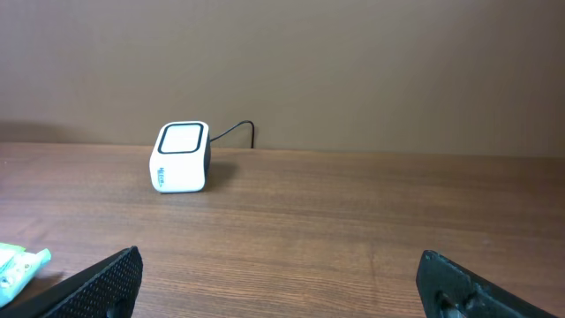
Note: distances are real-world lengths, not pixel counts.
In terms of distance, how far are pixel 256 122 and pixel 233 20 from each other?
20.3cm

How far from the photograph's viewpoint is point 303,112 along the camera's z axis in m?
0.597

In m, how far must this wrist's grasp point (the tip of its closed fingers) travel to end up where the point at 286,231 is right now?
0.303

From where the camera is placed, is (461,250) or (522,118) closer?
(461,250)

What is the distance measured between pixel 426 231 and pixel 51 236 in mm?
511

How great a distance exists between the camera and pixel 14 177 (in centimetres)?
54.6

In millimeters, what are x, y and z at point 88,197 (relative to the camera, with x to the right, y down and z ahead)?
(-321, 66, 478)

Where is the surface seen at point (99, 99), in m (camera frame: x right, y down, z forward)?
(-0.408, -0.133, 0.643)

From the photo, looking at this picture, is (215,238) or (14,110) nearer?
(215,238)

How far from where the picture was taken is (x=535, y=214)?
414 mm

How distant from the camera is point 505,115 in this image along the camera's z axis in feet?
1.803

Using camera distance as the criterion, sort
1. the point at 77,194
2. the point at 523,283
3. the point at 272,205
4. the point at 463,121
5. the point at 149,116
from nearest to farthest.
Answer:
the point at 523,283
the point at 272,205
the point at 77,194
the point at 463,121
the point at 149,116

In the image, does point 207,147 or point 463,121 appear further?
point 463,121

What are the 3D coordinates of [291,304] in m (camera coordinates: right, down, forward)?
(0.012, 0.148, 0.289)

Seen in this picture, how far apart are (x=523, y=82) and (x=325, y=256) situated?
501mm

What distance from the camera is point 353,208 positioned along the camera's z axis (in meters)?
0.434

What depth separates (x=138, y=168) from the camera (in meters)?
0.573

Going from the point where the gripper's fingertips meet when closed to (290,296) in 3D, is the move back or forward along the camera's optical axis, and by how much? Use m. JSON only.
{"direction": "forward", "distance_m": 0.203}

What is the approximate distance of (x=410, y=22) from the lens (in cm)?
49.9

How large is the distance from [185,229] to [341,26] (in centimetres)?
43.2

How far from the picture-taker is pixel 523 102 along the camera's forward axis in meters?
0.536

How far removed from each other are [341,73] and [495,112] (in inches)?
12.18

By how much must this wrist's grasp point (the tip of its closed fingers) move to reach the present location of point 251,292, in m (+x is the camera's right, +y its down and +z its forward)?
(-0.030, 0.108, 0.208)

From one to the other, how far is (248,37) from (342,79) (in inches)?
7.83

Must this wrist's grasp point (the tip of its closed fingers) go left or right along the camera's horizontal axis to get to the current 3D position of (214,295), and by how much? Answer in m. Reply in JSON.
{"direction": "left", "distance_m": 0.069}

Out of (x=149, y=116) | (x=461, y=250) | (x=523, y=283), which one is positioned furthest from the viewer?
(x=149, y=116)

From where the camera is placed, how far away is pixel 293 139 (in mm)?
627
